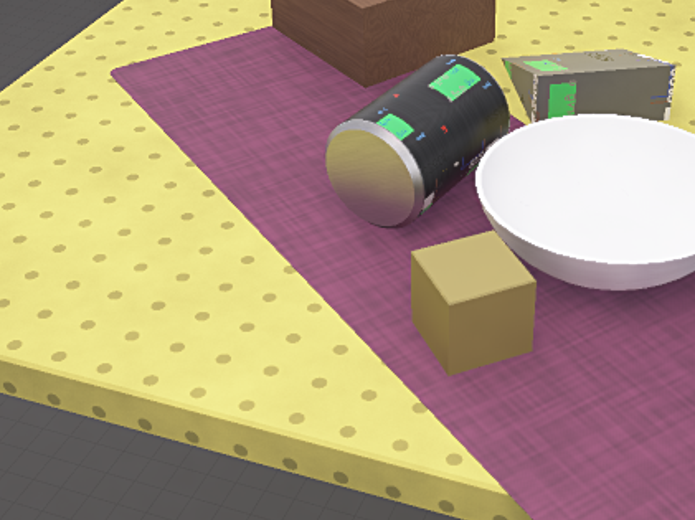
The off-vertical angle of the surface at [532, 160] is 32°.
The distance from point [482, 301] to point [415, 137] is 13.6 cm.
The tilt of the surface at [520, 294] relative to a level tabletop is 89°.
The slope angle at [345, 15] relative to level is 90°.
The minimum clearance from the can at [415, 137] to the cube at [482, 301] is 6.5 cm.
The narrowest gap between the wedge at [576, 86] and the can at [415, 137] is 4.9 cm.
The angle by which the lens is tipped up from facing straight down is 53°.
